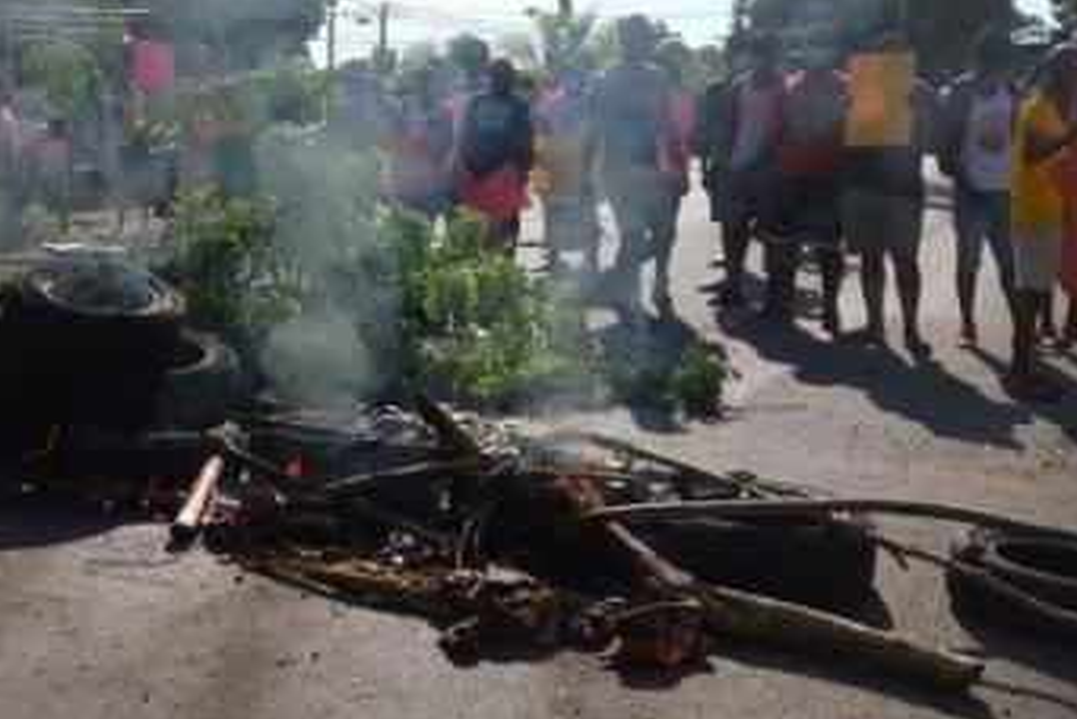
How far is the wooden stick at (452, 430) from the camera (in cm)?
594.9
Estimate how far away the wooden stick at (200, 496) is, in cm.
613.3
